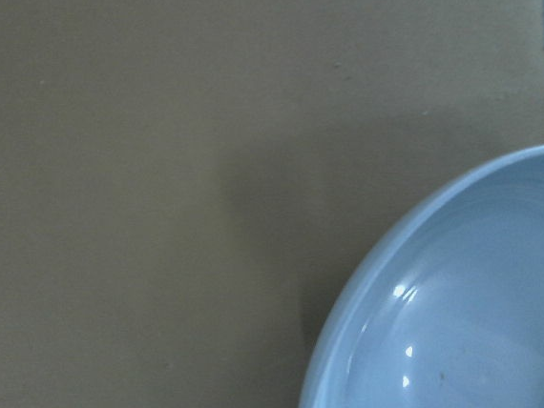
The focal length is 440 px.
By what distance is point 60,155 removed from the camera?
156 millimetres

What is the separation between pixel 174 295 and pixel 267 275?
3.9cm

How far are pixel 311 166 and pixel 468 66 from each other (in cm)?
8.3

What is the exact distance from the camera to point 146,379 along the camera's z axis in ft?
0.578

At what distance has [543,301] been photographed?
0.197 metres

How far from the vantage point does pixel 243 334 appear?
0.185 m

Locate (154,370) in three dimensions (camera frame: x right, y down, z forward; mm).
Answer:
(-47, 67, 176)

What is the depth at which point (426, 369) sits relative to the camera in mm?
189

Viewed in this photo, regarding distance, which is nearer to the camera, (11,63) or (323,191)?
(11,63)

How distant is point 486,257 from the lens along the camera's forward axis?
188mm

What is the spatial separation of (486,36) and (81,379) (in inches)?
8.68

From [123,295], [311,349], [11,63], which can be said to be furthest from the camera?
[311,349]

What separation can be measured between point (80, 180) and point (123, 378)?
80 mm

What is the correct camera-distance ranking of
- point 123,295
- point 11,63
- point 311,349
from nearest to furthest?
1. point 11,63
2. point 123,295
3. point 311,349

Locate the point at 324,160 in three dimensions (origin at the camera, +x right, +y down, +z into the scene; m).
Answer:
(0.021, -0.018, 0.183)

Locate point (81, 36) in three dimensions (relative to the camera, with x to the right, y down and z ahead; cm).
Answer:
(-6.5, -5.8, 15.3)

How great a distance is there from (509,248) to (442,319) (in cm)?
4.1

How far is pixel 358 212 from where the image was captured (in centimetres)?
19.1

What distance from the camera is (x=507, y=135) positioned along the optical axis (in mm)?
207

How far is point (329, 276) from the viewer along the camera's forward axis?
0.192m

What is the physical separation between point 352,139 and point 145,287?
0.103 m

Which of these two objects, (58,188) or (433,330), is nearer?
(58,188)
